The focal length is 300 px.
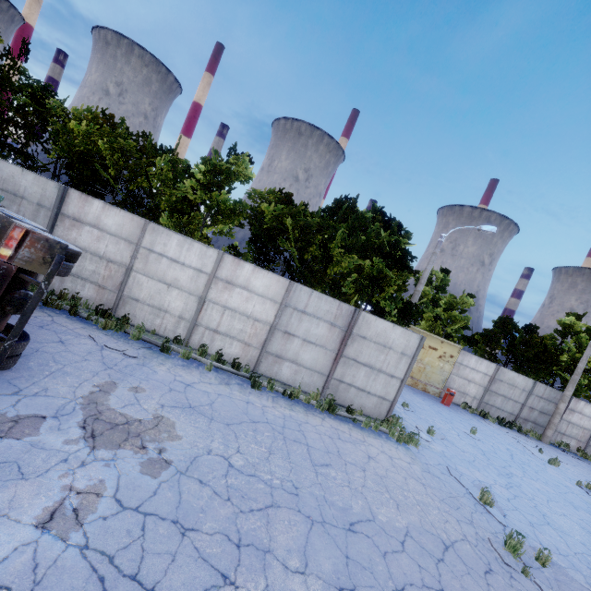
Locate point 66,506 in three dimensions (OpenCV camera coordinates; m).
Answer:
(-3.02, 2.79, 3.91)

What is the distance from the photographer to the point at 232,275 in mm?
10758

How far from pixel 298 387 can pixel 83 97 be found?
10493 centimetres

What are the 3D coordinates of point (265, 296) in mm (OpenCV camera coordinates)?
(-1107, 51, 10898)

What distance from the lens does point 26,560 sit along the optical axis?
3205 mm

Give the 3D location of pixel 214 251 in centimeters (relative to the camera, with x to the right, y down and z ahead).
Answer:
(-289, -157, 1057)

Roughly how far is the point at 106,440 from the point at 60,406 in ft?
3.96

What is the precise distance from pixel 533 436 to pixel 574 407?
433 centimetres

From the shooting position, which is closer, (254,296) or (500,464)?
(254,296)

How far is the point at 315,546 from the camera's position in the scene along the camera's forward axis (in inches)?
192

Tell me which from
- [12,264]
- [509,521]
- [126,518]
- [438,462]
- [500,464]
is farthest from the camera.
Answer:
[500,464]

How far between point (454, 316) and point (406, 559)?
88.6ft

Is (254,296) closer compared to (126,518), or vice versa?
(126,518)

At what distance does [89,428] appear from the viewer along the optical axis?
5340 millimetres

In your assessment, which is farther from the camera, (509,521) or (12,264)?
(509,521)

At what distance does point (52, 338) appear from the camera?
7.72m

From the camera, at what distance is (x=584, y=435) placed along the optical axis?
2173 cm

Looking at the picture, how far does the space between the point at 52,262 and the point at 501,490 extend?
1436cm

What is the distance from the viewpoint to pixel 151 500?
4.49 meters

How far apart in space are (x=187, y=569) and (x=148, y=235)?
9.48m

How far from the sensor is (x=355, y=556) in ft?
16.5

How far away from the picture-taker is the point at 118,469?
4.76m

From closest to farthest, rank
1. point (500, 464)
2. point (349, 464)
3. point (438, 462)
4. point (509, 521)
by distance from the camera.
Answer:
point (349, 464) → point (509, 521) → point (438, 462) → point (500, 464)
